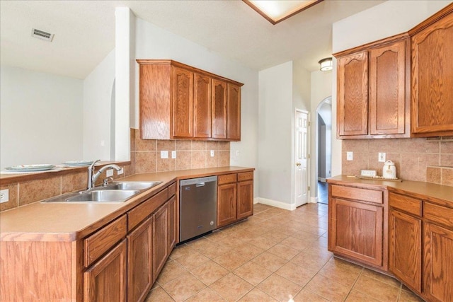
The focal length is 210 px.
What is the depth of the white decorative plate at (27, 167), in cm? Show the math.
Opposite edges: (5, 169), (55, 166)
Physical span ≈ 36.5 cm
Span in the image = sqrt((55 - 5)^2 + (169 - 166)^2) = 50 px
Distance = focal length * physical span / span in the image = 210 * 36.5 / 50 = 153.3 cm
